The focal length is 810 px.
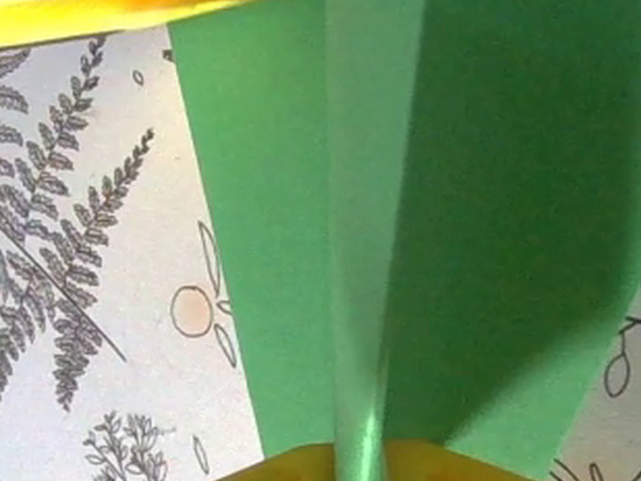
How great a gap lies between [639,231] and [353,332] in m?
0.035

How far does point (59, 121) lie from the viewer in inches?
5.80

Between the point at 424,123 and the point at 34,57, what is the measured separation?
90mm

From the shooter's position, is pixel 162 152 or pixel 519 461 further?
pixel 162 152

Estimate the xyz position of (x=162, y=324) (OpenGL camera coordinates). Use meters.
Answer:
(-0.025, -0.013, -0.132)

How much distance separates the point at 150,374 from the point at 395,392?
0.166 ft

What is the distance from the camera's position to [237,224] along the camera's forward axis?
12.4cm

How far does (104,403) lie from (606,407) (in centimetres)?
8.2

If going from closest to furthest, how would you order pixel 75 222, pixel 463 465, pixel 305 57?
pixel 463 465
pixel 305 57
pixel 75 222

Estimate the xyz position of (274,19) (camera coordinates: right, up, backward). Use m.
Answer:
(-0.007, 0.033, -0.120)

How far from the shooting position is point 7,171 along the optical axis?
155 millimetres

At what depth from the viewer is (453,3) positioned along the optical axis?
0.093 metres

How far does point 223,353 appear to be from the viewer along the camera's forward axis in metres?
0.125

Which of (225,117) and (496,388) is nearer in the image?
(496,388)

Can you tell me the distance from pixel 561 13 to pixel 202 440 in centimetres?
8.1

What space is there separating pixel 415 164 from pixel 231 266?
41 mm

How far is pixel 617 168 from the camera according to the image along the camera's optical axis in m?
0.092

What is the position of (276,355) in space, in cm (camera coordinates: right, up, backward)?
(-0.6, -1.6, -11.9)

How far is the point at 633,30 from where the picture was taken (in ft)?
0.296

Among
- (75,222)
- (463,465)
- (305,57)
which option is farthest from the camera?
(75,222)

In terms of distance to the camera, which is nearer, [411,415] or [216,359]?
[411,415]

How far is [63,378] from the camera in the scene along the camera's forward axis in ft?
0.471

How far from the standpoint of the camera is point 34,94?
15.1 cm
